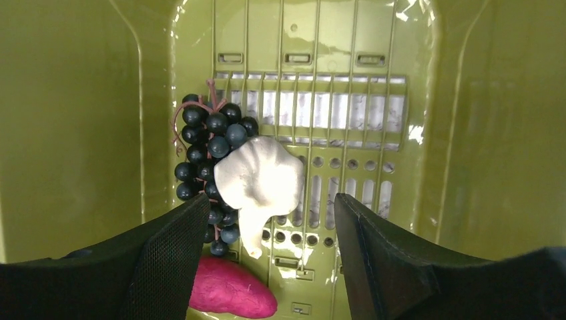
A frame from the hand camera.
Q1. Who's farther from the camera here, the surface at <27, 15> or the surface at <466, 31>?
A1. The surface at <466, 31>.

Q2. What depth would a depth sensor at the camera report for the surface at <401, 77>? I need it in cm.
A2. 24.6 cm.

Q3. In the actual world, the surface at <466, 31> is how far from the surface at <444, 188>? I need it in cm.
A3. 11.4 cm.

